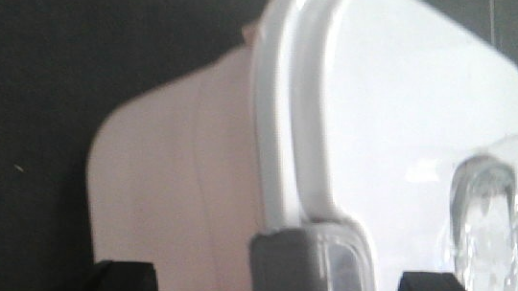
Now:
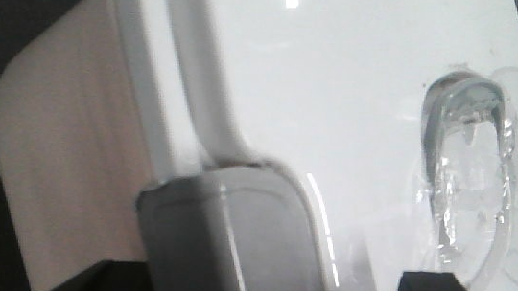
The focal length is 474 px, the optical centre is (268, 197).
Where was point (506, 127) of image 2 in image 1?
[516, 203]
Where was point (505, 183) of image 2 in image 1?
[513, 251]
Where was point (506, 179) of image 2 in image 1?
[515, 248]
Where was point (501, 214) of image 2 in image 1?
[509, 278]
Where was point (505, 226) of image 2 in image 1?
[511, 289]
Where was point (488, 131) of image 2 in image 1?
[501, 205]
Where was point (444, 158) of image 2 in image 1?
[467, 225]
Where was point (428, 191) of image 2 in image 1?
[453, 253]
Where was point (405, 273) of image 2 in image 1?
on the gripper
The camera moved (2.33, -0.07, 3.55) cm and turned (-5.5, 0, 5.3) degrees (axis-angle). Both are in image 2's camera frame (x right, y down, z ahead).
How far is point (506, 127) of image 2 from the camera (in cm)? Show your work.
Same point in image 1: (516, 203)
Lens distortion: small
With the camera's turn undone = (516, 203) rotated by (5.5, 0, -5.3) degrees = (515, 134)
Shift in x = 515 - 506 = 9 px, too small to triangulate
Estimated depth: about 23.2 cm
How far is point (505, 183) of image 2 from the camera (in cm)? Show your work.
Same point in image 1: (513, 251)
Lens distortion: small
With the camera's turn undone = (513, 251) rotated by (5.5, 0, -5.3) degrees = (514, 183)
Shift in x = 514 - 505 = 9 px, too small to triangulate
Estimated depth: about 22.7 cm
